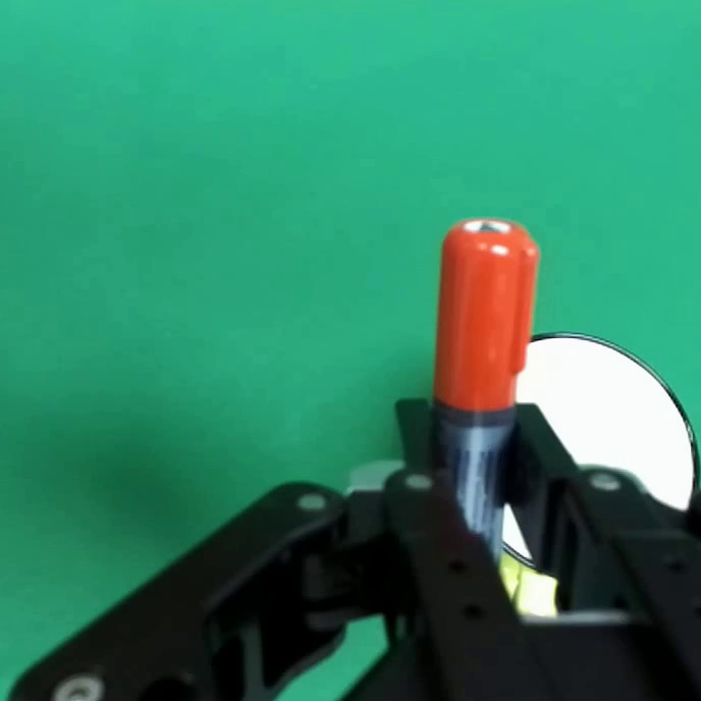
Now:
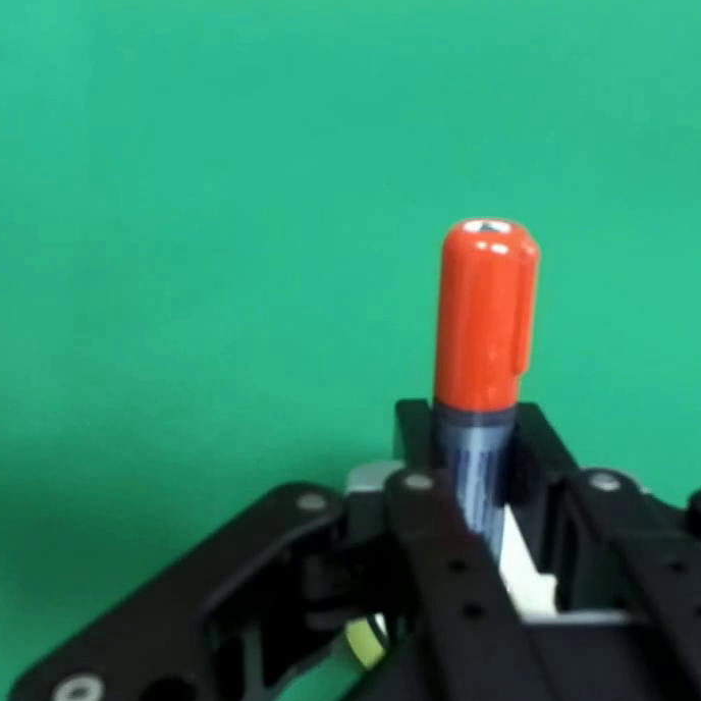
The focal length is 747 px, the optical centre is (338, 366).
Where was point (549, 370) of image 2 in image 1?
[611, 267]
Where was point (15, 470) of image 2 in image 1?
[102, 379]
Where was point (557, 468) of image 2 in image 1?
on the gripper
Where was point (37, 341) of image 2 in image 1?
[108, 253]
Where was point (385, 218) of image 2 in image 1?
[443, 116]
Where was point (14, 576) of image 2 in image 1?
[112, 478]
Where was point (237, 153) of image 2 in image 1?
[289, 52]
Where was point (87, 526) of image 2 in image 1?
[175, 430]
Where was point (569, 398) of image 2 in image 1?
[631, 294]
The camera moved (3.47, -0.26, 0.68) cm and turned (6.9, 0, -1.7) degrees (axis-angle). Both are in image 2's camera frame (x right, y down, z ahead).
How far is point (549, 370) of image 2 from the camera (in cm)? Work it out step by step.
In image 1: (611, 267)
Lens distortion: small
Without the rotation = (611, 267) rotated by (-6.9, 0, 1.7) degrees = (610, 366)
Disparity in x = 610 − 549 = 61 px
Pixels from centre = 610 − 338 = 272 px
Depth = (focal length × move right − pixels from centre × move ahead) / disparity = (747 × 3.47 − 272 × 0.68) / 61 = (2592.09 − 184.96) / 61 = 2407.13 / 61 = 39.5 cm
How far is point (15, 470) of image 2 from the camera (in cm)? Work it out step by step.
In image 1: (102, 379)
Lens distortion: small
Without the rotation = (102, 379) rotated by (-6.9, 0, 1.7) degrees = (98, 462)
Disparity in x = 98 − 15 = 83 px
Pixels from centre = 98 − 338 = -240 px
Depth = (focal length × move right − pixels from centre × move ahead) / disparity = (747 × 3.47 − (-240) × 0.68) / 83 = (2592.09 − (-163.2)) / 83 = 2755.29 / 83 = 33.2 cm
